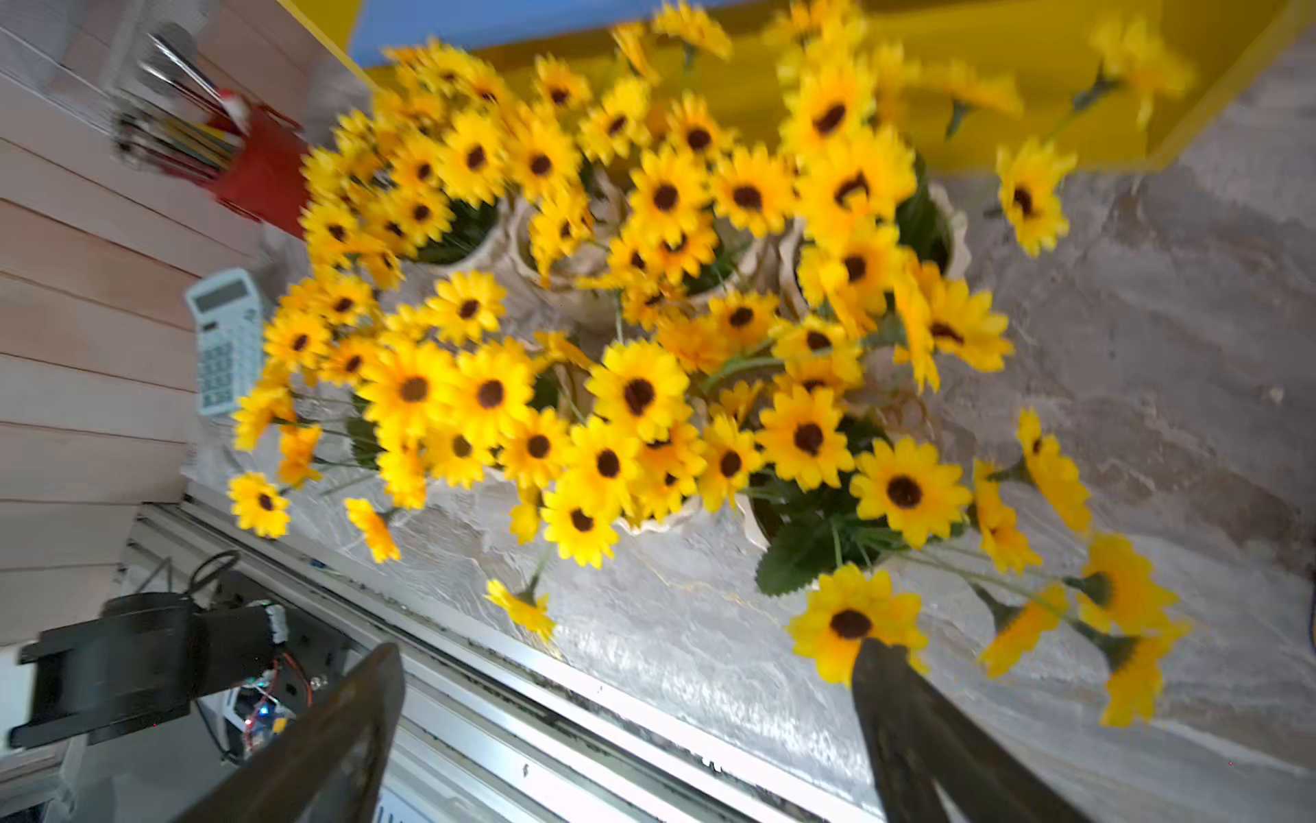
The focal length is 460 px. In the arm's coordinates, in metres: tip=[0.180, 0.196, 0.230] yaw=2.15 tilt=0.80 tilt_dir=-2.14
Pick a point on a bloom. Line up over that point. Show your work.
Bloom: at (907, 490)
Where the gripper would land: (771, 579)
Offset right in the picture ≈ 0.065 m
Offset up in the picture ≈ 0.040 m
Picture right, in the arm's axes = (cos(yaw), sin(yaw)) = (cos(2.15), sin(2.15)) = (-0.547, 0.837)
Picture up, in the arm's axes = (-sin(yaw), cos(yaw)) = (-0.837, -0.547)
Move = offset right · picture right + offset up · picture up = 0.065 · (-0.547, 0.837) + 0.040 · (-0.837, -0.547) = (-0.069, 0.033) m
New position = tip + move = (0.180, 0.196) + (-0.069, 0.033) = (0.111, 0.229) m
Distance to move = √((-0.069)² + 0.033²) = 0.076 m
Lined up before moving (within 0.02 m)? 0.076 ≥ 0.02, so no
